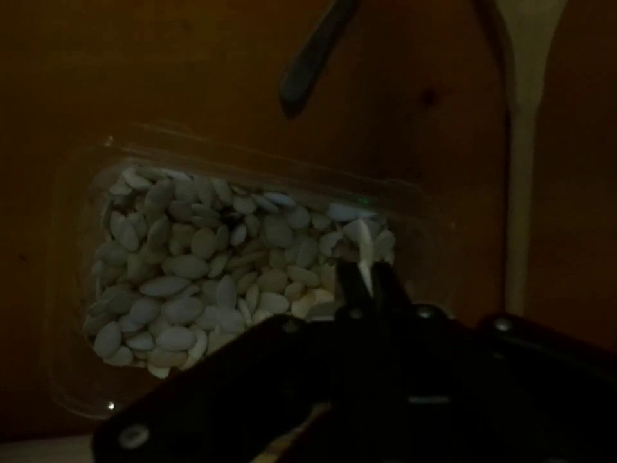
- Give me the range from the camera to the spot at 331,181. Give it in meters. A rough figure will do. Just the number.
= 0.26
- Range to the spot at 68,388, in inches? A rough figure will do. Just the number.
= 12
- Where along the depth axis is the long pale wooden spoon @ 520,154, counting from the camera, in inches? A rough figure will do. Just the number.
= 11
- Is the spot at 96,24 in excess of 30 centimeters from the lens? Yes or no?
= no
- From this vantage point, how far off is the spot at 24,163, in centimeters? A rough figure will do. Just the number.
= 24
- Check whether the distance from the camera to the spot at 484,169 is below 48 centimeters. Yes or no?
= yes
